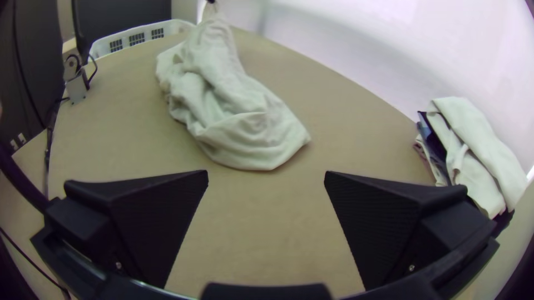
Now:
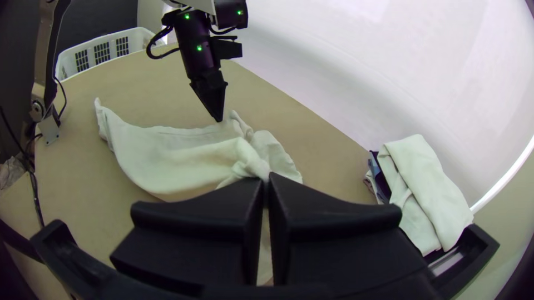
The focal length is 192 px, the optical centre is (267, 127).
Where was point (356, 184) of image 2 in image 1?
[406, 151]
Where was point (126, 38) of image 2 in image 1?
[161, 29]
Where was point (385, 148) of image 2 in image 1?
[434, 104]
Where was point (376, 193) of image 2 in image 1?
[429, 157]
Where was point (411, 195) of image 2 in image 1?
[468, 150]
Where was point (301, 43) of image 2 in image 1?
[337, 17]
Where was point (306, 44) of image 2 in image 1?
[341, 17]
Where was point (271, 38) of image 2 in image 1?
[306, 15]
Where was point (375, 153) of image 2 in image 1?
[424, 113]
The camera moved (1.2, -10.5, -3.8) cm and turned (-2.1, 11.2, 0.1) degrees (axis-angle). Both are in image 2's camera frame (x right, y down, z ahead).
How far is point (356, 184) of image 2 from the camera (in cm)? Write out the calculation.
In image 1: (406, 151)
Lens distortion: too large to triangulate
Depth ≈ 41.6 cm
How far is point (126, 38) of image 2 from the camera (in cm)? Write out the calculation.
In image 1: (161, 29)
Lens distortion: too large to triangulate
Depth ≈ 79.9 cm
